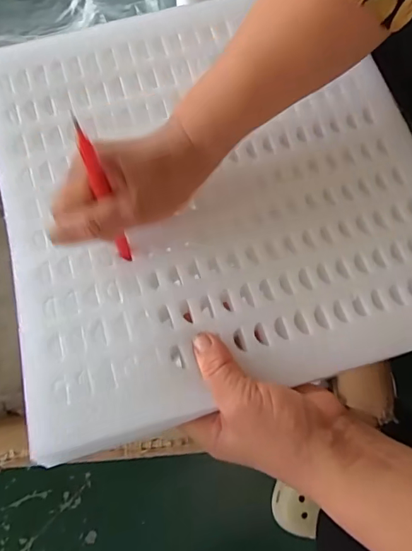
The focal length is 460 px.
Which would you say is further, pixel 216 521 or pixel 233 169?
pixel 216 521

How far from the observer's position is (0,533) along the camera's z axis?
682 mm

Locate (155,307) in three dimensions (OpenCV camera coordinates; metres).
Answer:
(-0.035, 0.022, 0.330)

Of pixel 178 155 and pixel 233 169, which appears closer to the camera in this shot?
pixel 178 155

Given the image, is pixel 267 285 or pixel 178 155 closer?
pixel 178 155

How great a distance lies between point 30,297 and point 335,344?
0.218m

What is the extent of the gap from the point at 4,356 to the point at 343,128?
1.489 feet

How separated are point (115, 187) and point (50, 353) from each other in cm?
11.8

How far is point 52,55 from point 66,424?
0.303 metres

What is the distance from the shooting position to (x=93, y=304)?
1.086 feet

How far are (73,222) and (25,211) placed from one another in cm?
9.1

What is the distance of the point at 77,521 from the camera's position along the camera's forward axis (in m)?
0.681

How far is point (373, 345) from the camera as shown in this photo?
1.044 ft

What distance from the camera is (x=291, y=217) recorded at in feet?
1.164

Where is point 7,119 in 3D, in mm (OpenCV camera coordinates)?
(-166, -131, 382)

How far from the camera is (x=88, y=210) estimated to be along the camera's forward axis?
0.966 ft

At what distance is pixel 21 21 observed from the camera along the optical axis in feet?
2.617

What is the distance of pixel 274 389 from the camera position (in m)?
0.286

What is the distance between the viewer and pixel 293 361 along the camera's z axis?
0.315 m

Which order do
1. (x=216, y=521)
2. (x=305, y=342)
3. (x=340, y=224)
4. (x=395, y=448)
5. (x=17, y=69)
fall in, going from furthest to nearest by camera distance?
(x=216, y=521), (x=17, y=69), (x=340, y=224), (x=305, y=342), (x=395, y=448)

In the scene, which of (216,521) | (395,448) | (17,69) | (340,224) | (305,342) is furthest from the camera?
(216,521)

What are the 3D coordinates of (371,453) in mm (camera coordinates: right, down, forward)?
(98, 104, 275)

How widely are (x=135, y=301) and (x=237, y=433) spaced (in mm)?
114
